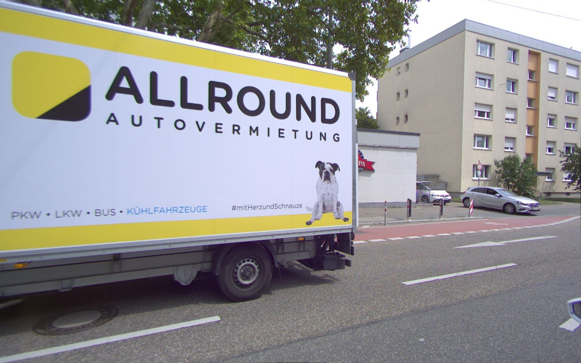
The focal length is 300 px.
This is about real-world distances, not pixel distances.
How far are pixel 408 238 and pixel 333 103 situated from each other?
17.7 feet

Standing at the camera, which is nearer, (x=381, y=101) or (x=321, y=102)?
(x=321, y=102)

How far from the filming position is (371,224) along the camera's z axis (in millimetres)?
4604

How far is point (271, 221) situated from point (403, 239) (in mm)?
5440

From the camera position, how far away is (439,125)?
1148 inches

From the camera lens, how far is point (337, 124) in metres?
4.34

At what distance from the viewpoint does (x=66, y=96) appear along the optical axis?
286 cm

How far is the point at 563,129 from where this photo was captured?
3290cm

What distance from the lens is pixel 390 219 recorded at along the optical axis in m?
12.7

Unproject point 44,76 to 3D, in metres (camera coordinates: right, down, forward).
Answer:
(-2.41, -0.99, 2.89)

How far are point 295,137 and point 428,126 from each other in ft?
99.2

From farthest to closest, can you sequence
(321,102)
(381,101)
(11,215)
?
(381,101)
(321,102)
(11,215)

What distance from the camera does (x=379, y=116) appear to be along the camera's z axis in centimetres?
469

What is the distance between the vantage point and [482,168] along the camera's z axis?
95.7 ft

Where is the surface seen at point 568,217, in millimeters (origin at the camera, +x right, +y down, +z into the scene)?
(13399, 1580, 14475)

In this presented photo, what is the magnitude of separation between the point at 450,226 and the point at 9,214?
1175 centimetres

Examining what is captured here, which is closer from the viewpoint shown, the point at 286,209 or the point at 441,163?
the point at 286,209

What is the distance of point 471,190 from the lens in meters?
19.7

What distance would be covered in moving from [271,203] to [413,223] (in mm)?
9194

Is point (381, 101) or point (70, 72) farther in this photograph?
point (381, 101)

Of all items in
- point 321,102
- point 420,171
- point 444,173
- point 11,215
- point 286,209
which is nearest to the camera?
point 11,215

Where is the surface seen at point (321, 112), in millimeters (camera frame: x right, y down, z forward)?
(407, -983, 4272)

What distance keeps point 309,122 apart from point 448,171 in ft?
92.5
